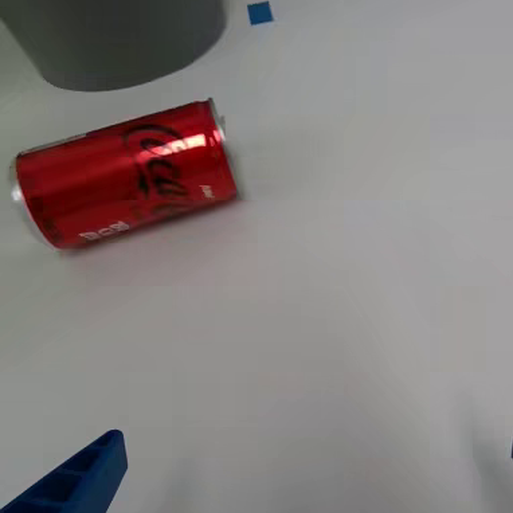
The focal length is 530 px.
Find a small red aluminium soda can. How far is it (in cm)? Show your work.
Position in the image: (114, 180)
Edges: (107, 128), (136, 227)
Apparent span = √((136 - 107)² + (227 - 128)²) = 103 px
Physical span ≈ 5.1 cm
Depth = focal length × physical span / apparent span = 530 × 5.1 / 103 = 26.2 cm
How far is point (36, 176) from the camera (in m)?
0.247
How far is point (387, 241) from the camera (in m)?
0.264
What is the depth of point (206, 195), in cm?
27.0
